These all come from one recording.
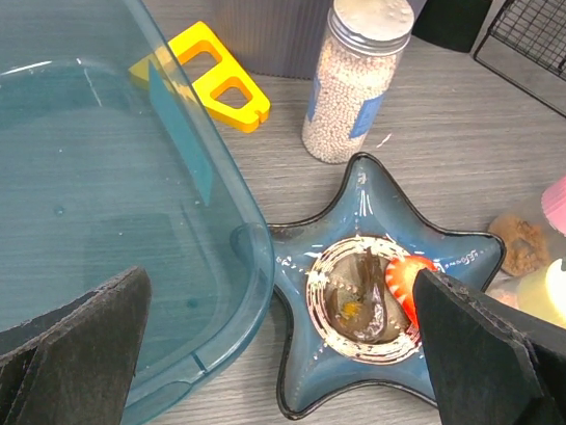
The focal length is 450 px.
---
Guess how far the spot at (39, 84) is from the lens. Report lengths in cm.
42.2

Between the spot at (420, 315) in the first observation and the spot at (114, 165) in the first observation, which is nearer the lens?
spot at (420, 315) in the first observation

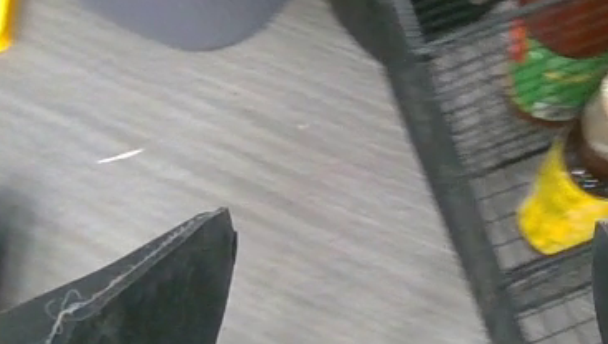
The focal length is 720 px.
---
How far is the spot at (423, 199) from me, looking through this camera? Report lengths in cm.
40.9

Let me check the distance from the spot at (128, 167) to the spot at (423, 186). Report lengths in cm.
17.8

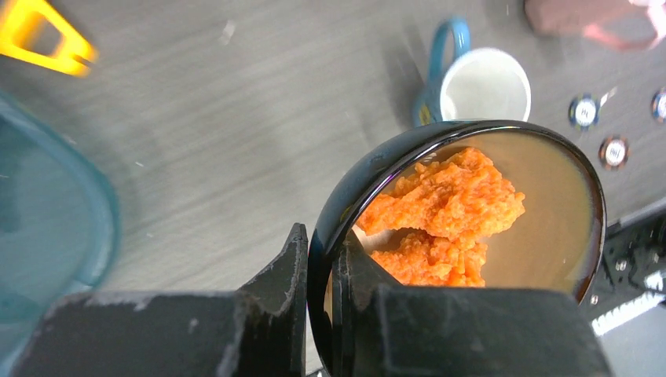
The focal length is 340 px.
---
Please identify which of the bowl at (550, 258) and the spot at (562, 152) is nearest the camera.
spot at (562, 152)

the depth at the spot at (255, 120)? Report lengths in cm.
35.3

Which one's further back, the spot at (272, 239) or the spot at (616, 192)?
spot at (616, 192)

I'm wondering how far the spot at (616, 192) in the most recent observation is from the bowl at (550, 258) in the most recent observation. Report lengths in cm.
37.4

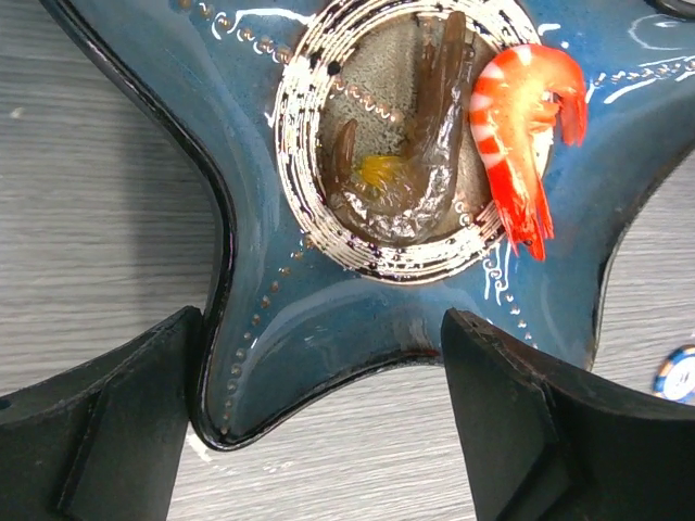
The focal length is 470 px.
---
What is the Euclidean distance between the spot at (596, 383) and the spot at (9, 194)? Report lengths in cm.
15.7

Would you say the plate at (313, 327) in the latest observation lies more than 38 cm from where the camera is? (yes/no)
no

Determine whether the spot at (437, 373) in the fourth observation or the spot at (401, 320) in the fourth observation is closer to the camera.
spot at (401, 320) in the fourth observation

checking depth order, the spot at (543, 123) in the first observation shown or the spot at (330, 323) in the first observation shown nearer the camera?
spot at (330, 323) in the first observation shown

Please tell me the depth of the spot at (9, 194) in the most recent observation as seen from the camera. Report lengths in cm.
13.2

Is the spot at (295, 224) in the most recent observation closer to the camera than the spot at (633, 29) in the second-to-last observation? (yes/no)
yes

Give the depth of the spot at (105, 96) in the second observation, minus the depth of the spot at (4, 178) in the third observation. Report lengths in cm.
14.9

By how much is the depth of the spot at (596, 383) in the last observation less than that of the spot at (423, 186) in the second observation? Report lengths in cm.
32.3

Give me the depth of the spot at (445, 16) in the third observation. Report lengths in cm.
37.2

